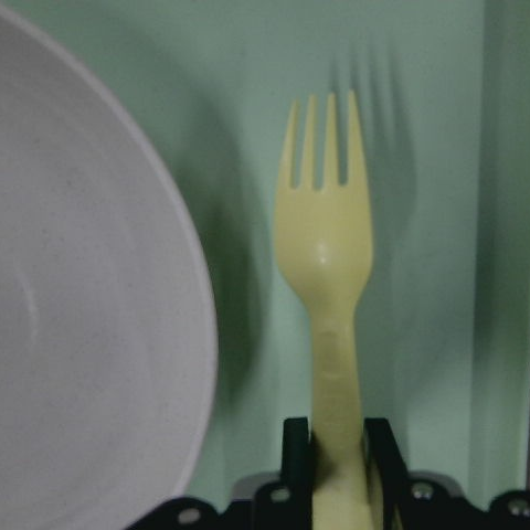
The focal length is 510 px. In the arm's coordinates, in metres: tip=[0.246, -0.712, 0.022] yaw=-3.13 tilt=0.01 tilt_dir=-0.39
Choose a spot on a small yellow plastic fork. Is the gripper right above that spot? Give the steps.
Small yellow plastic fork: at (326, 254)
Spot straight below the gripper: (336, 451)
Gap right in the image ≈ -0.002 m
Gap up in the image ≈ 0.062 m
Image right, in the arm's axes = (cos(yaw), sin(yaw)) = (cos(-3.13), sin(-3.13)) = (-1.000, -0.012)
Image up, in the arm's axes = (-sin(yaw), cos(yaw)) = (0.012, -1.000)
Move = gap right × image right + gap up × image up = -0.002 × (-1.000, -0.012) + 0.062 × (0.012, -1.000) = (0.003, -0.062) m
Target = tip + move = (0.246, -0.712) + (0.003, -0.062) = (0.249, -0.774) m
Distance to move = √(0.003² + (-0.062)²) = 0.062 m
Lined up (within 0.02 m)? 0.062 ≥ 0.02, so no
